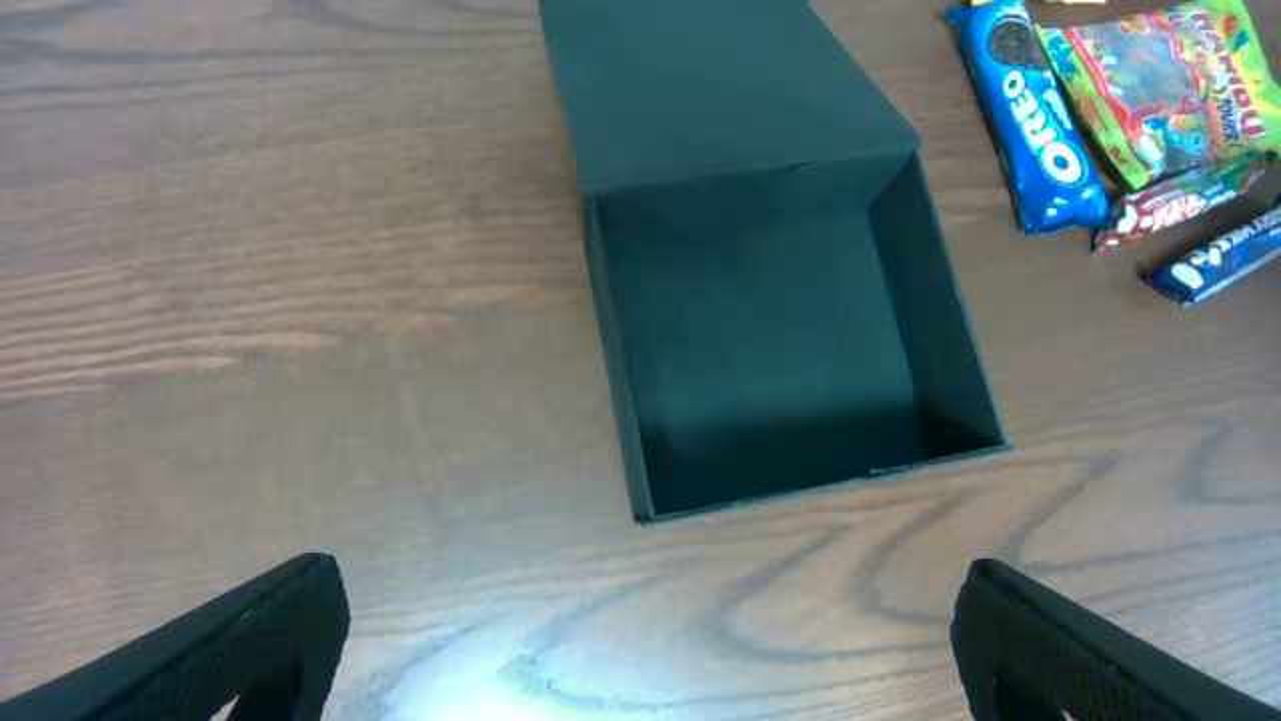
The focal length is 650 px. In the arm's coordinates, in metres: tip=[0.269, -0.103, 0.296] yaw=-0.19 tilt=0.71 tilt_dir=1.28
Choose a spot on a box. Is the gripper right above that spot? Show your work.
Box: at (797, 381)
Going straight down, the gripper lands at: (597, 541)
Offset right in the image ≈ 0.128 m
Offset up in the image ≈ 0.102 m
Image right, in the arm's axes = (cos(yaw), sin(yaw)) = (cos(-0.19), sin(-0.19)) = (0.982, -0.189)
Image up, in the arm's axes = (-sin(yaw), cos(yaw)) = (0.189, 0.982)
Move = offset right × image right + offset up × image up = 0.128 × (0.982, -0.189) + 0.102 × (0.189, 0.982) = (0.145, 0.076) m
Goal = tip + move = (0.269, -0.103) + (0.145, 0.076) = (0.414, -0.027) m
Distance to move = √(0.145² + 0.076²) = 0.164 m
Lined up (within 0.02 m)? 0.164 ≥ 0.02, so no
